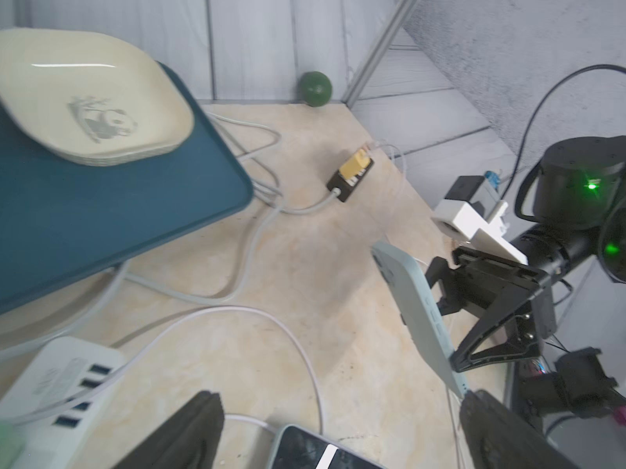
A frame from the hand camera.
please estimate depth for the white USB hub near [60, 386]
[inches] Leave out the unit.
7
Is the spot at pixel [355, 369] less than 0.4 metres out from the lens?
Yes
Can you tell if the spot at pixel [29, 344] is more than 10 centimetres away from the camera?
Yes
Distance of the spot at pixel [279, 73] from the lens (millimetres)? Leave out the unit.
516
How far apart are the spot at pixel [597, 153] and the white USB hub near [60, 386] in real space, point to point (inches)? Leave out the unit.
17
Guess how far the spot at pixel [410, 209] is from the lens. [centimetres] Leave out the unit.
62
